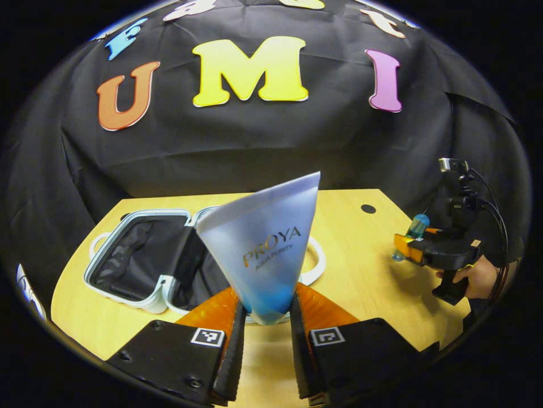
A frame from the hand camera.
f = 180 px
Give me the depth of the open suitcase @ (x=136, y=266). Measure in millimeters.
That's 281 millimeters.

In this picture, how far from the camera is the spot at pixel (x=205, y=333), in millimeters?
I'd say 59 millimeters.

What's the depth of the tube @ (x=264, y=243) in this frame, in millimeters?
Depth: 74 millimeters.

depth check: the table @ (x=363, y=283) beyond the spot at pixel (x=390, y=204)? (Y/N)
N

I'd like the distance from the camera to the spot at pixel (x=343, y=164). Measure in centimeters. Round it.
57 centimeters or so.

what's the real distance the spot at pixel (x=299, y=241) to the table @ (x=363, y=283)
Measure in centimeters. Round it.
roughly 33 centimeters

